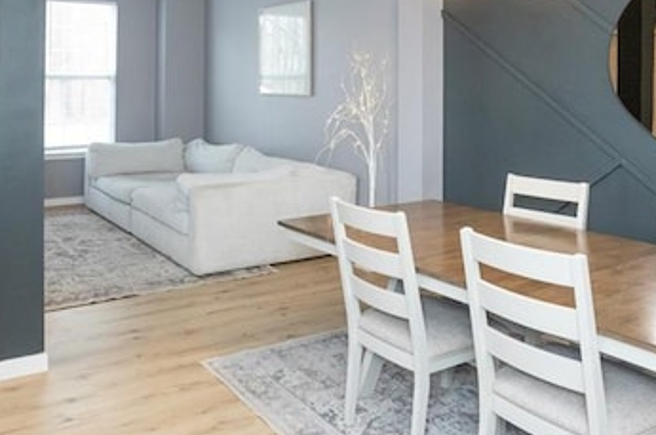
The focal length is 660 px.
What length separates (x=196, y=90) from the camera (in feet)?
26.1

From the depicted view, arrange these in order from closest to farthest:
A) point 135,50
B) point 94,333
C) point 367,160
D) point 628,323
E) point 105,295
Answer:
point 628,323
point 94,333
point 105,295
point 367,160
point 135,50

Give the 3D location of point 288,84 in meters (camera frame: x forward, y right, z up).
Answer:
(6.37, -0.40, 1.29)

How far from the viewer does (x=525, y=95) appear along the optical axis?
4381mm

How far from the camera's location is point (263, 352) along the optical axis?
351cm

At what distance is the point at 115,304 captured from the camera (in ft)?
13.6

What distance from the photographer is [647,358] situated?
5.92 ft

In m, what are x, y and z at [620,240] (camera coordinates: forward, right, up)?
(2.98, 1.21, -0.09)

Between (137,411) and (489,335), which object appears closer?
(489,335)

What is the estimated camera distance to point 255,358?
11.2ft

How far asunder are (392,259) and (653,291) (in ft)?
2.66

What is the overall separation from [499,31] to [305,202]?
6.15 ft

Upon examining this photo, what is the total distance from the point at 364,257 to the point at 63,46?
19.7 feet

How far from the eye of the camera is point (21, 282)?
3023mm

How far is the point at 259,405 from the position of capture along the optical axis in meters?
2.91

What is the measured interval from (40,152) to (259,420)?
160cm

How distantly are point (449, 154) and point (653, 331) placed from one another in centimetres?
315

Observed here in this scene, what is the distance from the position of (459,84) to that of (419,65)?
1.03ft

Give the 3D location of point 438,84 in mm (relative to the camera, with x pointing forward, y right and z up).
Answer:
(4904, 775, 964)

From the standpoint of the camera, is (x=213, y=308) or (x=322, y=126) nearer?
(x=213, y=308)

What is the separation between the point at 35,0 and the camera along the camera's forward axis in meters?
2.91

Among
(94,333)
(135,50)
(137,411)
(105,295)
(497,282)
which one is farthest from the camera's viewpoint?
(135,50)

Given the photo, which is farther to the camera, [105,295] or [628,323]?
[105,295]
